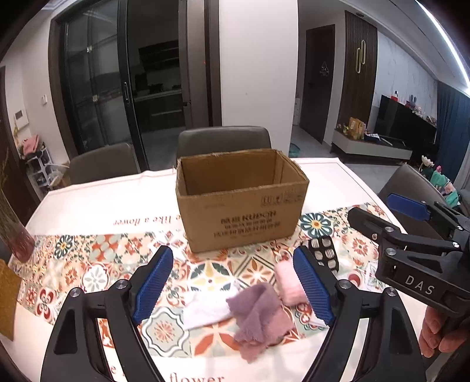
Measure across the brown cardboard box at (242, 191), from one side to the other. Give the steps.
True size ≈ 20.4 cm
Edges: (237, 151), (250, 243)
Size in pixels = √((250 − 237)² + (243 − 151)²) = 93 px
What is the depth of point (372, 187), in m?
1.78
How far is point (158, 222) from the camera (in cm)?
44.1
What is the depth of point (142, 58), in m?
2.27
